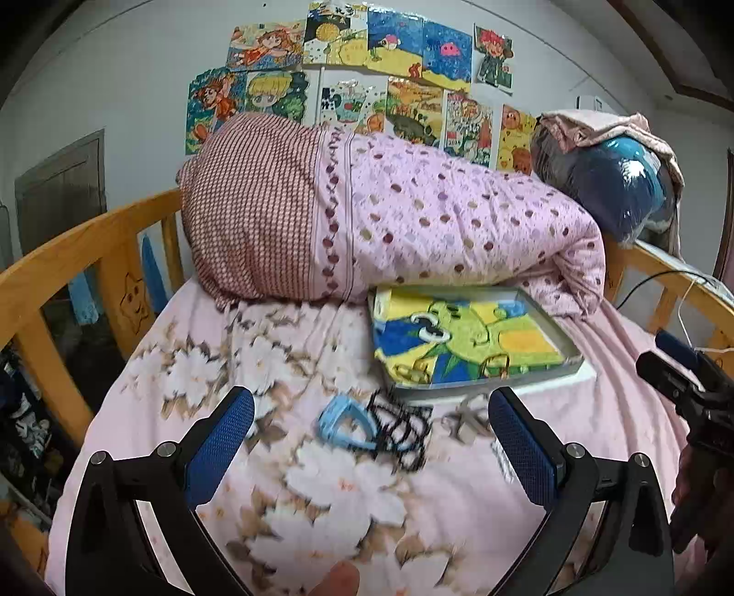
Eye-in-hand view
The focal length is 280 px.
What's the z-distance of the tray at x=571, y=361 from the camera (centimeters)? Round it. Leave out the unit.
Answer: 36
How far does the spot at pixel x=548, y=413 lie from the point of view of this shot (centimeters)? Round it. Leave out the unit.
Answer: 32
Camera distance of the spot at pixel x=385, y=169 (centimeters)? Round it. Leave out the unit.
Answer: 49
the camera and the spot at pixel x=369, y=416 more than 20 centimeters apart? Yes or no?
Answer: yes
